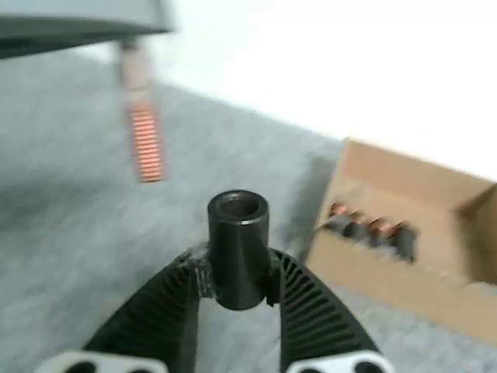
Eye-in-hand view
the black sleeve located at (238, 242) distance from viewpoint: 10.4 cm.
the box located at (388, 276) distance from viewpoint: 23.5 cm.
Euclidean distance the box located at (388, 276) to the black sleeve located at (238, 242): 16.7 cm.
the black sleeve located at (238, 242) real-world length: 4.0 cm.
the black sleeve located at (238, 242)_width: 2.0 cm.
